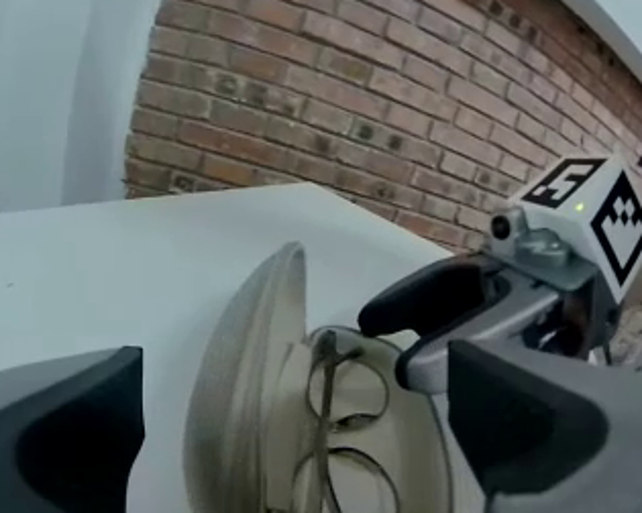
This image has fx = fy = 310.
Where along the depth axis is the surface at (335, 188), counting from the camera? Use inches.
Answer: roughly 27.5 inches
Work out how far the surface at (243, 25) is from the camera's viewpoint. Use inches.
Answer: roughly 19.3 inches
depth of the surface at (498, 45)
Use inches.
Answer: roughly 23.2 inches
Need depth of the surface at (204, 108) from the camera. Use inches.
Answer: roughly 22.0 inches
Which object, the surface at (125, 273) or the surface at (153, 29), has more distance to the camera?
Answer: the surface at (153, 29)
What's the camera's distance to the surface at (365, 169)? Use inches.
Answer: roughly 27.1 inches
